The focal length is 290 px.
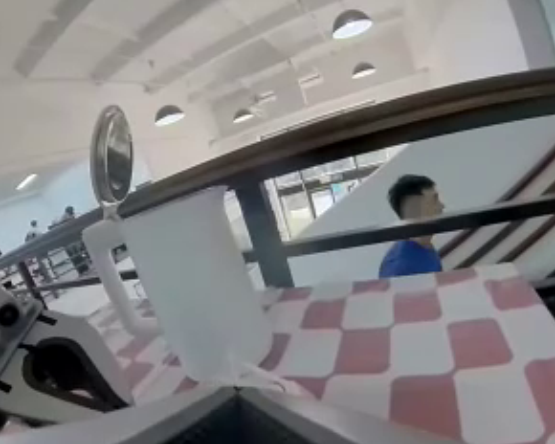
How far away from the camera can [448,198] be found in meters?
1.829

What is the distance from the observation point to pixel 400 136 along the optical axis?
19.24 inches

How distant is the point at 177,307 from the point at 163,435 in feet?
0.920

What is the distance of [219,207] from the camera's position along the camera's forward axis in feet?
1.145

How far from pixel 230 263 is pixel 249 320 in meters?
0.081

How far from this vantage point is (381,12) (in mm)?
4795

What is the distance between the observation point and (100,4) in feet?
9.341

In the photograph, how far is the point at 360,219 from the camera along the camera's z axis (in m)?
2.040

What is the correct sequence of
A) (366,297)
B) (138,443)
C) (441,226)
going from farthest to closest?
(441,226) > (366,297) > (138,443)

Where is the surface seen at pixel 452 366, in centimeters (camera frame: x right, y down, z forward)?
(18.9, 14.8, 26.3)

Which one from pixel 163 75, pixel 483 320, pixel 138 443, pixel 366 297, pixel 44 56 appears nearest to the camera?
pixel 138 443

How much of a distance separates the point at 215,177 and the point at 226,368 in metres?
0.416

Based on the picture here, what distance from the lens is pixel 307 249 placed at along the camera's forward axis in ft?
2.068

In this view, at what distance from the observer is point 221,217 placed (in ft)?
1.142

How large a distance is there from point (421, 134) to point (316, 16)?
5.517 meters

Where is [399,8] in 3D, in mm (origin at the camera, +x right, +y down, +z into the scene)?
(2330, -3964, 4610)

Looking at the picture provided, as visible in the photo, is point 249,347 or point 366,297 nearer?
point 249,347

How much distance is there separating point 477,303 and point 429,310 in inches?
2.61

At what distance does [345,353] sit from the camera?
0.336 meters

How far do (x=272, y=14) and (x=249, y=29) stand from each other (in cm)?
48.5

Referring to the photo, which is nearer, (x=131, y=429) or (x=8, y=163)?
(x=131, y=429)

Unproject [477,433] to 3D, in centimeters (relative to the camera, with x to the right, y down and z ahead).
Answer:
(17.4, 17.2, 18.4)

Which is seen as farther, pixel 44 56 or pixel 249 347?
pixel 44 56
